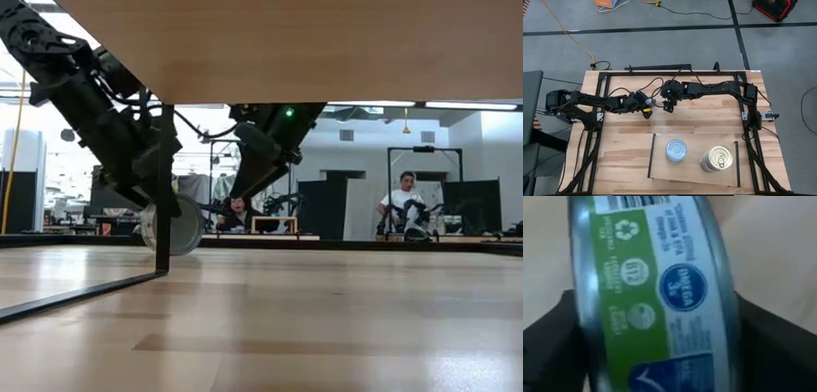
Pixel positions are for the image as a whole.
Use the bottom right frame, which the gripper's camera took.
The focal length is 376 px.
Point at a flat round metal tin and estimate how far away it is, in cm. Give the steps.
Position in the image: (655, 312)
Edge pixels: (579, 322), (735, 296)
Size in the image = √((735 − 579)² + (322 − 296)²) = 158 px
True size ≈ 3.6 cm
Distance from the camera = focal length × true size ÷ size in the image = 376 × 3.6 ÷ 158 = 8.6 cm
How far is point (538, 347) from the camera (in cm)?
7.1
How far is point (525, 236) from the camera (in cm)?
18.0
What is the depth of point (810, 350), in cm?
6.8
